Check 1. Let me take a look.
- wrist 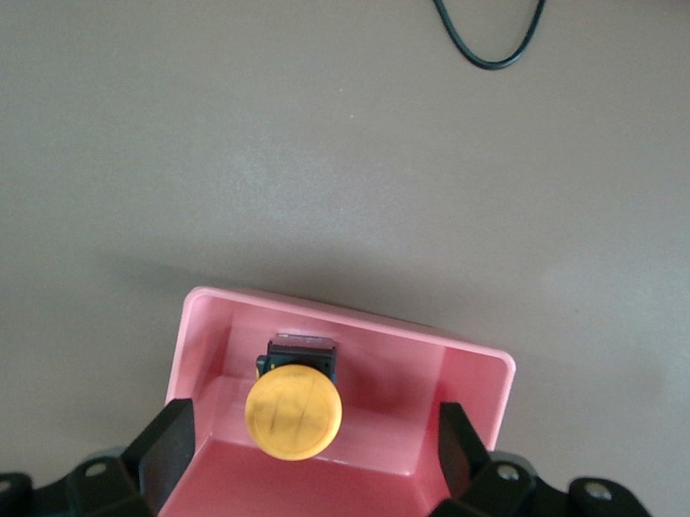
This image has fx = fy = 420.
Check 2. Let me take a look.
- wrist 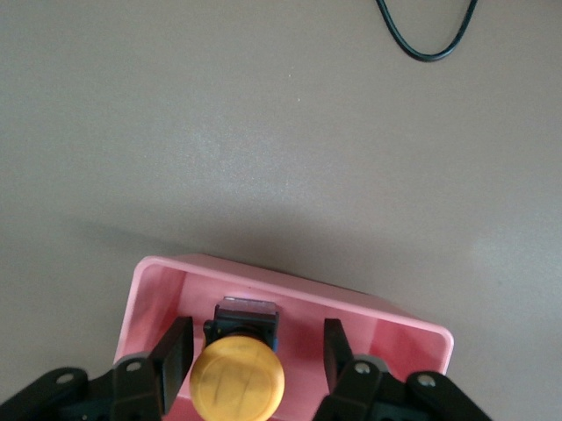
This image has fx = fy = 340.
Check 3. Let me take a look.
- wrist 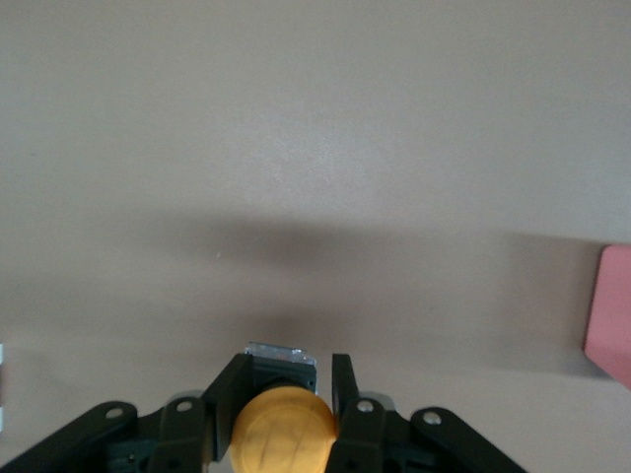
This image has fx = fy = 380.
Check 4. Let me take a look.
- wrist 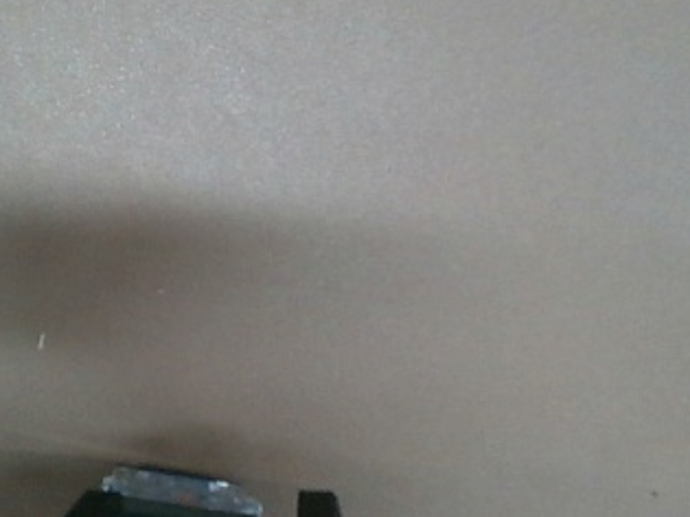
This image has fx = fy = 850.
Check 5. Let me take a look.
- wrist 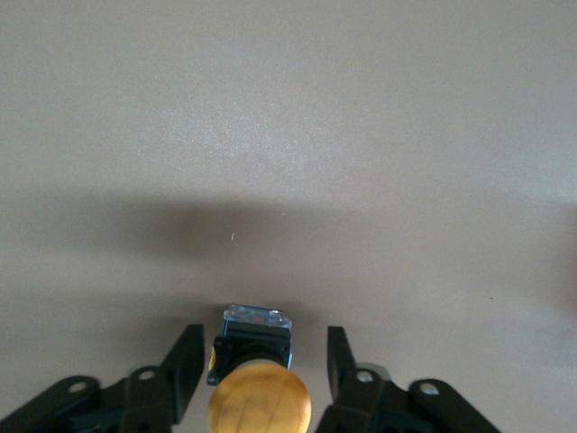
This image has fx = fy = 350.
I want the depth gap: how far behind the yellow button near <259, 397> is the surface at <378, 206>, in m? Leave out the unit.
0.080
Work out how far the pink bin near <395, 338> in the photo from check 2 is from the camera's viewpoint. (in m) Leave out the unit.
0.192
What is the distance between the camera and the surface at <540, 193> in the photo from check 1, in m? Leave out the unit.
0.249
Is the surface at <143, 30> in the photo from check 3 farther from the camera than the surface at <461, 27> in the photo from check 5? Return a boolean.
true
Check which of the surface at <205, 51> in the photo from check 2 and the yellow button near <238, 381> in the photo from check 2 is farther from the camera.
surface at <205, 51> in the photo from check 2
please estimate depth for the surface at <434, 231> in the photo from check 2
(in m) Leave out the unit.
0.221
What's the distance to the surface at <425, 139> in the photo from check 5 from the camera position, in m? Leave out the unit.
0.208
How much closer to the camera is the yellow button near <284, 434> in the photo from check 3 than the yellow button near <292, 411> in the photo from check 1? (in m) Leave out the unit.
0.029
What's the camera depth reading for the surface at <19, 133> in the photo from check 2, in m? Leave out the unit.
0.206
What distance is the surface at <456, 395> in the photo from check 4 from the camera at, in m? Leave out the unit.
0.227
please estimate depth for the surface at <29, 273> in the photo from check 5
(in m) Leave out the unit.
0.181
